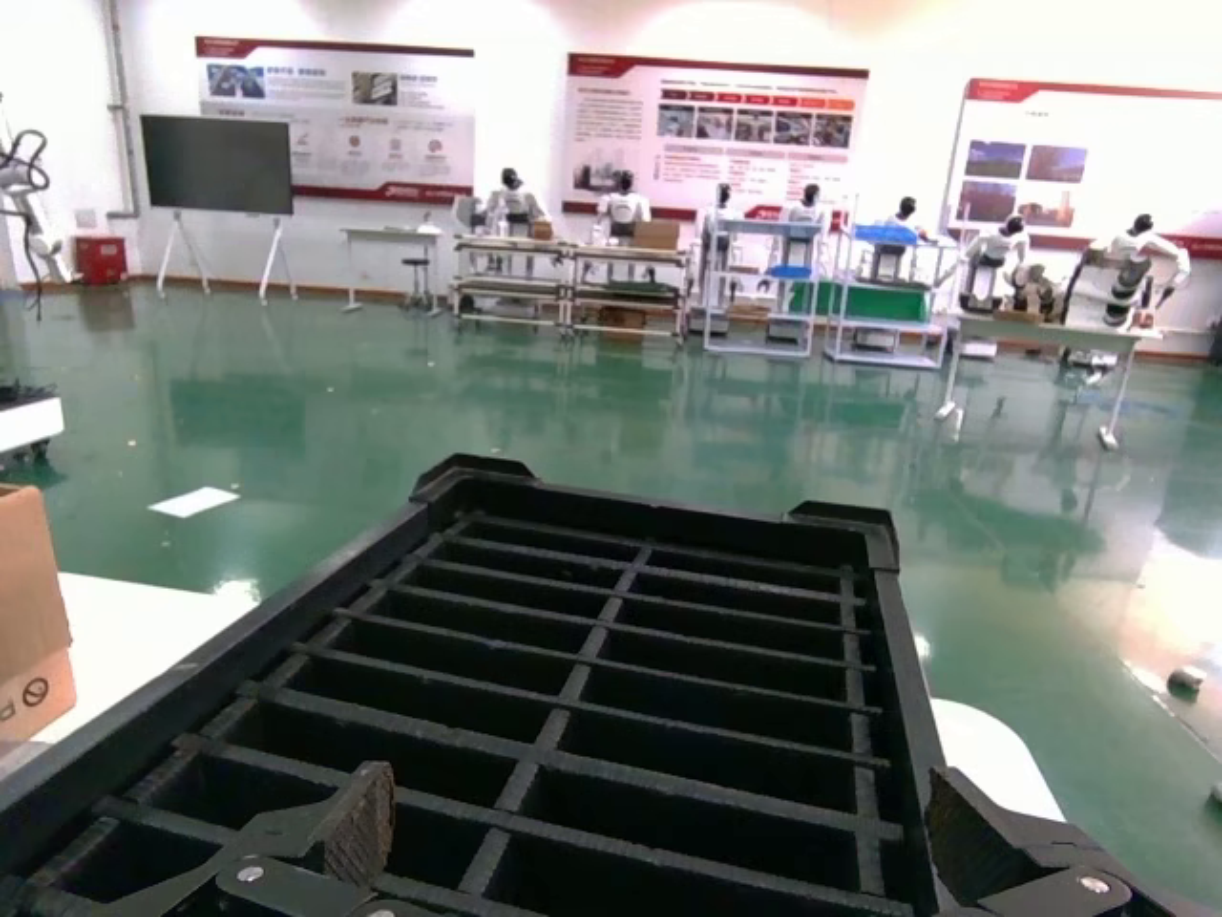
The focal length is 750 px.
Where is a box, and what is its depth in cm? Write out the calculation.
Position in the image: (35, 669)
Endpoints: (38, 491), (38, 732)
Size in pixels = 732 − 491 = 241 px
Physical size ≈ 16.5 cm
Depth = focal length × physical size ÷ size in pixels = 750 × 16.5 ÷ 241 = 51.3 cm
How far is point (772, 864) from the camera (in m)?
0.305
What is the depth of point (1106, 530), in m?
3.166
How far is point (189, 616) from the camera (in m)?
0.648
